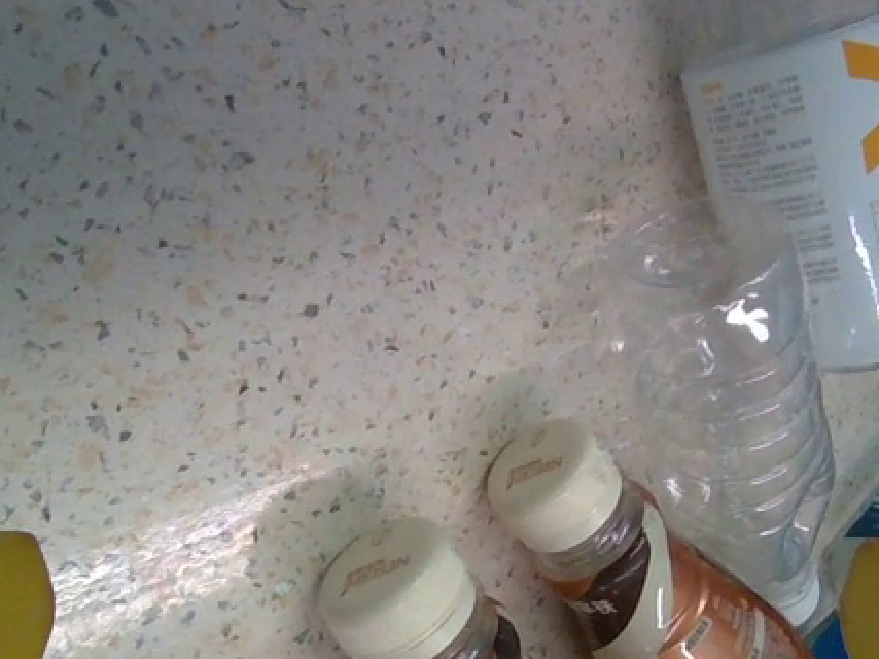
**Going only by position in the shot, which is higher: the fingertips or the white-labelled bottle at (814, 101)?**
the white-labelled bottle at (814, 101)

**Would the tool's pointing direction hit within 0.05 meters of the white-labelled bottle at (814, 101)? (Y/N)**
N

